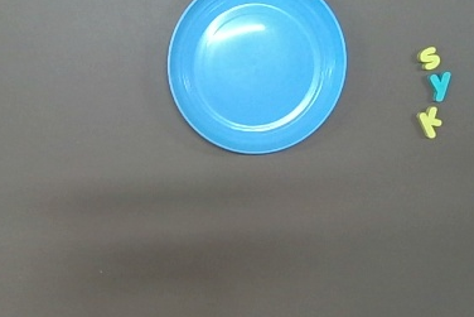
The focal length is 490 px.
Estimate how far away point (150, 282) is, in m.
0.610
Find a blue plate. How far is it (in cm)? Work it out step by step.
Position in the image: (259, 62)
Edge pixels: (167, 63), (347, 63)
Size in the image = 347 - 167 = 180 px
True size ~ 19.9 cm
Depth = focal length * true size / size in the image = 490 * 19.9 / 180 = 54.2 cm
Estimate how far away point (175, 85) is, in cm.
54.7
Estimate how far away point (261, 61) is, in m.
0.556
